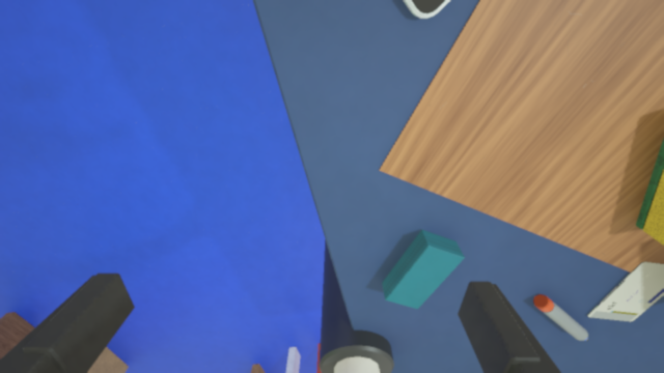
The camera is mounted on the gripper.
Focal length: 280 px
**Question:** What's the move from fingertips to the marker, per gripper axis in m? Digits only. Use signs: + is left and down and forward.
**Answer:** (-0.247, +0.183, +0.128)

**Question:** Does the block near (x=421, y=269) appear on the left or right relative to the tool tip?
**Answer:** right

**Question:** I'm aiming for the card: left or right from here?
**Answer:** right

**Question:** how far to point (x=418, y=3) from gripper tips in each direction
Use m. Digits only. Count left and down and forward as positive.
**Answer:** (-0.059, -0.089, +0.122)

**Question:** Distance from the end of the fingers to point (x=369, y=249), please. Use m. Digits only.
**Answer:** 0.180

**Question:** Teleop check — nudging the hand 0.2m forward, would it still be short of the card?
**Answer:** Nope.

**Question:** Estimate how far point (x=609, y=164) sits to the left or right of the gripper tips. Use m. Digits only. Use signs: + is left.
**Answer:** -0.221

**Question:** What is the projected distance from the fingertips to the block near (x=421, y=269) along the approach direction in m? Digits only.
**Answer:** 0.118

